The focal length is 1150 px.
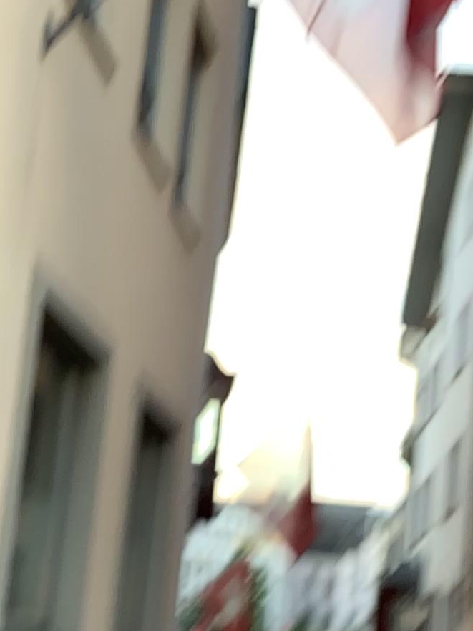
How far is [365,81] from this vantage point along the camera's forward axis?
16.3ft

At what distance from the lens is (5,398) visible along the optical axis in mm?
4718

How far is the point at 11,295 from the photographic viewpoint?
4.75 m

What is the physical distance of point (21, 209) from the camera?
4.91 m
